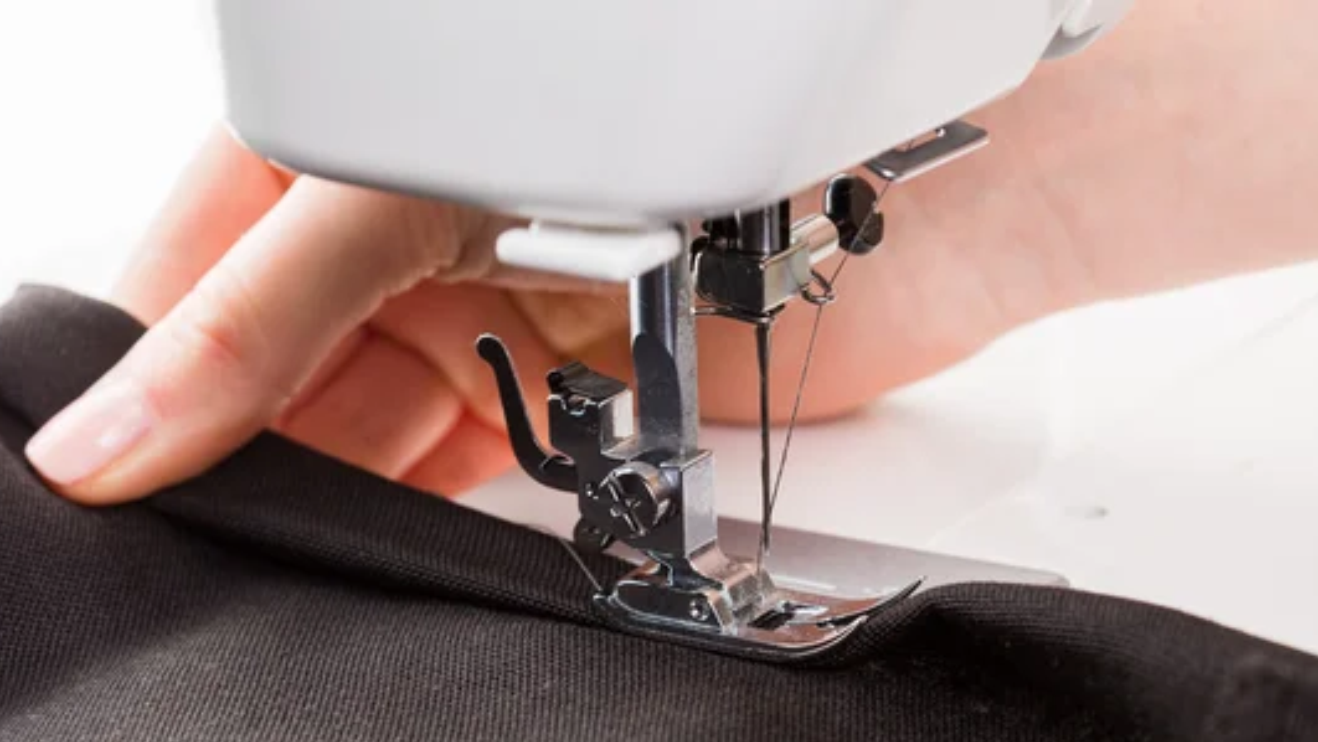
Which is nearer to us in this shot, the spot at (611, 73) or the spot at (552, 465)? The spot at (611, 73)
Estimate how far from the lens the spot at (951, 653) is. Roughly 28.2 cm
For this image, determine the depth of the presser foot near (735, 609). Roughly 29.1 cm
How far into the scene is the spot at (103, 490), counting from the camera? Roughly 31.9 cm
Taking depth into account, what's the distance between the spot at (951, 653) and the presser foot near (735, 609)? Roughly 2.3 cm
